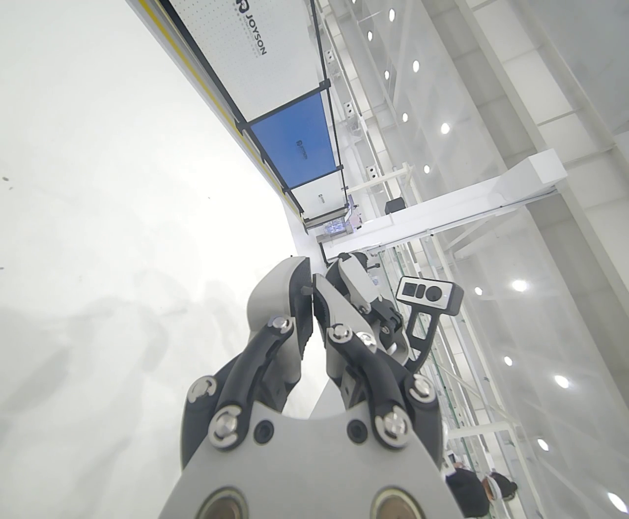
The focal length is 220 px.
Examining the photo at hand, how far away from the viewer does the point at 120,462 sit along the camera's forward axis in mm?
127

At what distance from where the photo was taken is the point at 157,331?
0.173 m

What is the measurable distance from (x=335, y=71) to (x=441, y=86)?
207.9 centimetres

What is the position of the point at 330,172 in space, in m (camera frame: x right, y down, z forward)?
(0.258, -1.099, 2.572)

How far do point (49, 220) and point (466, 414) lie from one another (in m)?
6.153

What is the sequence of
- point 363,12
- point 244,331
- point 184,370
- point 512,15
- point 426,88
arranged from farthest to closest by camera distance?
point 363,12
point 426,88
point 512,15
point 244,331
point 184,370

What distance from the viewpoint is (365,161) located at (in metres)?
4.495

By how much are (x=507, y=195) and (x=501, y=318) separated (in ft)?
6.865

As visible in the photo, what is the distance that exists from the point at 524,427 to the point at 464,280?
8.238 feet

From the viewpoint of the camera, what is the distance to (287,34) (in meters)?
1.373

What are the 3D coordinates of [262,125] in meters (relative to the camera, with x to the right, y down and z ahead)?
(-0.392, -1.186, 1.837)

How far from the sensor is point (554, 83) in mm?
2605

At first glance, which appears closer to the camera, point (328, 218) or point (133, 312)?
point (133, 312)

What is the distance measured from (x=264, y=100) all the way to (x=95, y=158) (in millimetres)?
1927

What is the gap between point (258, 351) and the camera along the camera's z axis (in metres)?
0.081

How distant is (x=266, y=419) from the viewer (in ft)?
0.200

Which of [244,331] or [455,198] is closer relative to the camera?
[244,331]

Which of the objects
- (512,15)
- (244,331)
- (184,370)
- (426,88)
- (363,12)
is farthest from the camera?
(363,12)

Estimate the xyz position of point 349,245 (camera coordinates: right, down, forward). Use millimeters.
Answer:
(641, -329, 3441)

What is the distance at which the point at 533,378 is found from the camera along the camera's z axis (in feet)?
10.732

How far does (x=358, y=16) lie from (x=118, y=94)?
6.693 metres

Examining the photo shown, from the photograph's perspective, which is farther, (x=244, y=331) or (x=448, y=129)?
(x=448, y=129)

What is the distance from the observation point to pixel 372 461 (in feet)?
0.170
